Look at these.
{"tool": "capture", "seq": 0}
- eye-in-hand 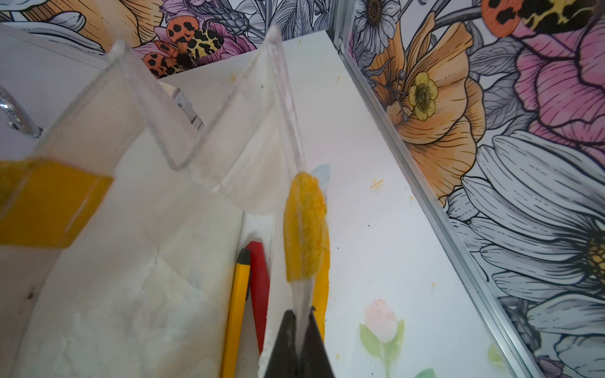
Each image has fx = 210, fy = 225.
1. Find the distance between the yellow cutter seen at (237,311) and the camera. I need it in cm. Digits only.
26.6
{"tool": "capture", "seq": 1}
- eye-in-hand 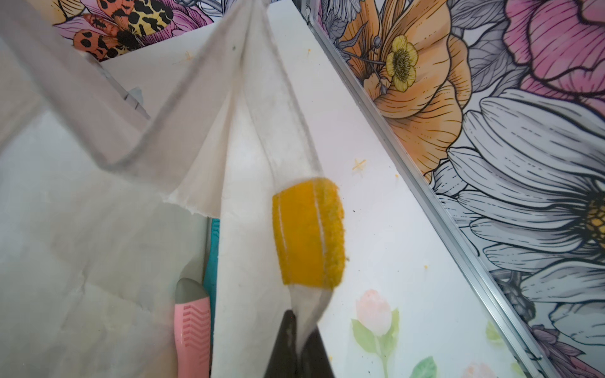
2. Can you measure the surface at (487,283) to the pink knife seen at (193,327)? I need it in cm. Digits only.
40.0
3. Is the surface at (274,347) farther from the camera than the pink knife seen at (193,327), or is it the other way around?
pink knife seen at (193,327)
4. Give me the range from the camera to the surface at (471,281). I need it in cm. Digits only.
28.5
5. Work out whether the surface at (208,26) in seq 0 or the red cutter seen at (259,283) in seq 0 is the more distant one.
surface at (208,26) in seq 0
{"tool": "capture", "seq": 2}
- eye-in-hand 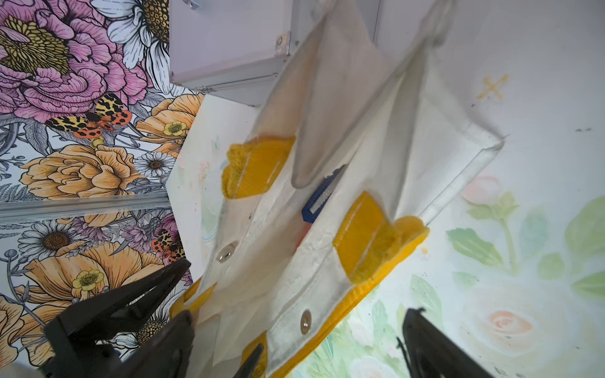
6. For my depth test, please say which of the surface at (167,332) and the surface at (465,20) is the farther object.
surface at (465,20)
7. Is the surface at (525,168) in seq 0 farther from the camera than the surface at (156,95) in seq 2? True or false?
false
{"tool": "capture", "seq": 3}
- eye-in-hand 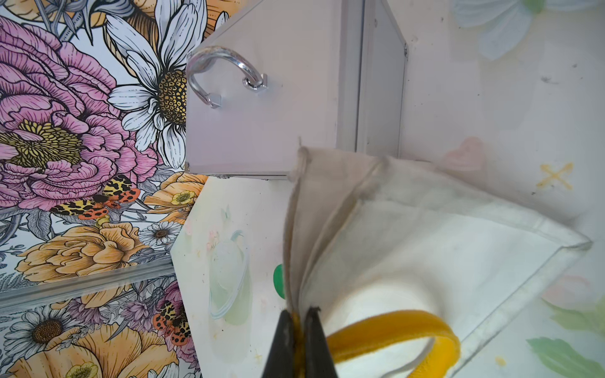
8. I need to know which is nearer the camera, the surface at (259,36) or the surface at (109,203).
surface at (259,36)
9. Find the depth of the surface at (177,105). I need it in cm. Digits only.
42.4
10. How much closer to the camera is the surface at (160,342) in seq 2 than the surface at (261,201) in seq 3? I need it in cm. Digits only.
37.5
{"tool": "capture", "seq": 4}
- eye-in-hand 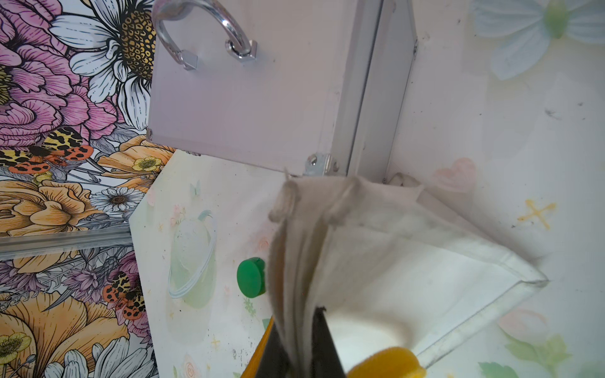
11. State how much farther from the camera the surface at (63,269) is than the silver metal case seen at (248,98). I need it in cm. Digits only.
43.4
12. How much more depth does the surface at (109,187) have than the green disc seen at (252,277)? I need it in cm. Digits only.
30.9
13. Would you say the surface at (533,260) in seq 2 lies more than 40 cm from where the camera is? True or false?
false
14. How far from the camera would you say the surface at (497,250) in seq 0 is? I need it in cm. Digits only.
30.4
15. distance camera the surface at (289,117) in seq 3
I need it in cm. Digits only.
19.1
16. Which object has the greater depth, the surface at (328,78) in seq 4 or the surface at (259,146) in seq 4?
surface at (259,146) in seq 4
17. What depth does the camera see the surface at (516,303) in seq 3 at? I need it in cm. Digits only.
20.3
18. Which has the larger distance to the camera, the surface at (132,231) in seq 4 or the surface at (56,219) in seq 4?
surface at (132,231) in seq 4
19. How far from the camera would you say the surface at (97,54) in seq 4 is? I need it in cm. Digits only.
32.2
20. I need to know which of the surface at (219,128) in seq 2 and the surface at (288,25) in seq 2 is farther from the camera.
surface at (219,128) in seq 2
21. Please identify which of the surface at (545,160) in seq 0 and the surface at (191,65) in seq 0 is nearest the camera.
surface at (545,160) in seq 0
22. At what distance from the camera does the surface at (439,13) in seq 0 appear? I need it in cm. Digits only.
27.5
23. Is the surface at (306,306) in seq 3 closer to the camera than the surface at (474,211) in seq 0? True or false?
true
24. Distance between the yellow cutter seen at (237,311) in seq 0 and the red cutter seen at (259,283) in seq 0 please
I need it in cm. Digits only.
3.9
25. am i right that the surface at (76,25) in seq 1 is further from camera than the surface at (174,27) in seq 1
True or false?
false
